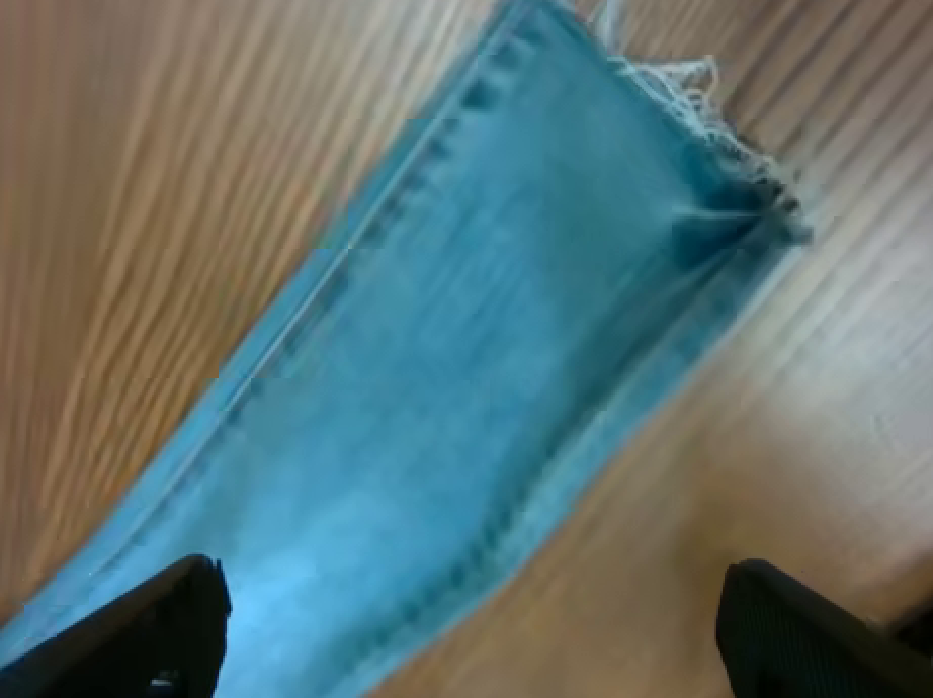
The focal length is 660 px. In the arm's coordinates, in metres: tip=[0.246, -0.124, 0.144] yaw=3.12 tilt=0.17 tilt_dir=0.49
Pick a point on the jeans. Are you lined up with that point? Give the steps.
Jeans: at (561, 239)
Spot straight below the gripper: (541, 237)
Offset right in the image: about 0.007 m
Offset up in the image: about -0.001 m
Image right, in the arm's axes = (cos(yaw), sin(yaw)) = (cos(3.12), sin(3.12)) = (-1.000, 0.022)
Image up, in the arm's axes = (-sin(yaw), cos(yaw)) = (-0.022, -1.000)
Move = offset right * image right + offset up * image up = 0.007 * (-1.000, 0.022) + (-0.001) * (-0.022, -1.000) = (-0.007, 0.001) m
New position = tip + move = (0.246, -0.124) + (-0.007, 0.001) = (0.239, -0.123) m
Length of the move = sqrt((-0.007)^2 + 0.001^2) = 0.007 m
Lined up (within 0.02 m)? 0.007 < 0.02, so yes
